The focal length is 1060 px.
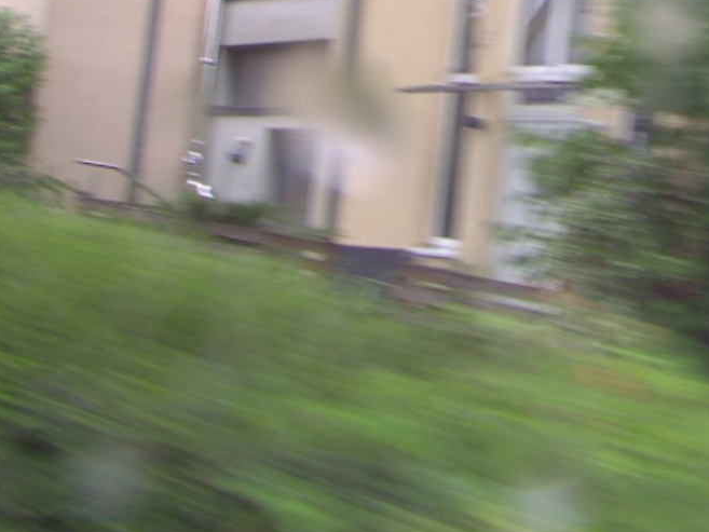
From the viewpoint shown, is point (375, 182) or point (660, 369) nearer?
point (660, 369)

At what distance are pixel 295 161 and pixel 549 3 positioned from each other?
3.32 meters

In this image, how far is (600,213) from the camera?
20.3 ft

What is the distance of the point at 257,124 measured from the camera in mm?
12404

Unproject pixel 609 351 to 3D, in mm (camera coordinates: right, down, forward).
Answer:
(1462, 480, 6014)

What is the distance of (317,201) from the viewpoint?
37.6 feet

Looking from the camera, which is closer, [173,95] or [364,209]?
[364,209]

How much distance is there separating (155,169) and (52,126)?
1296 millimetres

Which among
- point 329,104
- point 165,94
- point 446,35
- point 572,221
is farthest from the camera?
point 165,94

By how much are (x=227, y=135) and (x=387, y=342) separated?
478 cm

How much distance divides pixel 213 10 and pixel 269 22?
0.84 m

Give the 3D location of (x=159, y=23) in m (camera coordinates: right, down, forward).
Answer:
(-2.18, -2.70, 12.69)

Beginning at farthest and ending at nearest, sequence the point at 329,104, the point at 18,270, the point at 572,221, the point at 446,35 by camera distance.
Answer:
1. the point at 329,104
2. the point at 446,35
3. the point at 572,221
4. the point at 18,270

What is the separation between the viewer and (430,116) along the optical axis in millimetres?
10156

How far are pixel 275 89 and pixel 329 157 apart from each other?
6.95 ft

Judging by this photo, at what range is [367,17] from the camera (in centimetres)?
1090

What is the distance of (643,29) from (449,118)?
4662 millimetres

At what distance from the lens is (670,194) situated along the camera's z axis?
656cm

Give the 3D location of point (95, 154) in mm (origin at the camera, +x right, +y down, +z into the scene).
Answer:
(-2785, -1206, 12481)

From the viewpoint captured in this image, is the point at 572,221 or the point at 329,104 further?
the point at 329,104

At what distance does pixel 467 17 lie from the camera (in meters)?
10.5

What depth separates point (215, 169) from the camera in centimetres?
1300

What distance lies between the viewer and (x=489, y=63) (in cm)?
960
